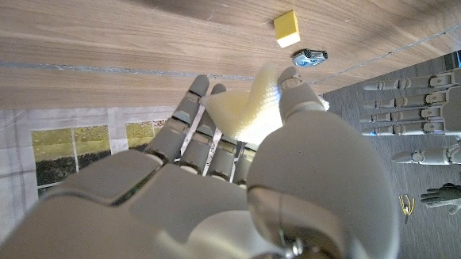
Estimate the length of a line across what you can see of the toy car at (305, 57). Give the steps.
Actual span ~ 7.1 cm
Edge pixels: (291, 57), (327, 57)
Span in pixels = 327 - 291 = 36 px
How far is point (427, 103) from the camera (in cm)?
27.4
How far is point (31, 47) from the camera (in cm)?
20.5
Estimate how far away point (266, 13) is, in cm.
20.5
